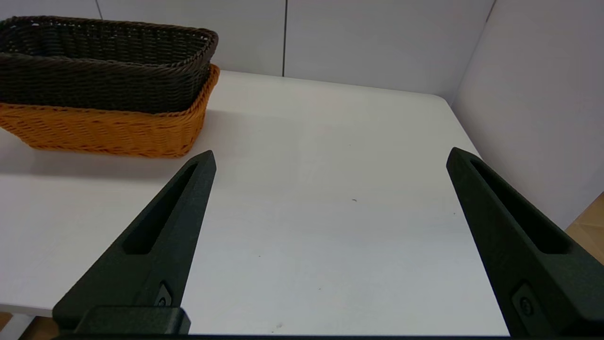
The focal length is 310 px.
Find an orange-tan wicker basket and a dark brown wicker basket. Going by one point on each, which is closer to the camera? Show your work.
Orange-tan wicker basket: pixel (55, 128), depth ~ 35.9 cm
Dark brown wicker basket: pixel (49, 48), depth ~ 45.3 cm
Comparison: 35.9 < 45.3
Closer: orange-tan wicker basket
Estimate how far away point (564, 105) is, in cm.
35.5
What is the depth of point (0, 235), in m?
0.292
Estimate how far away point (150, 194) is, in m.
0.348
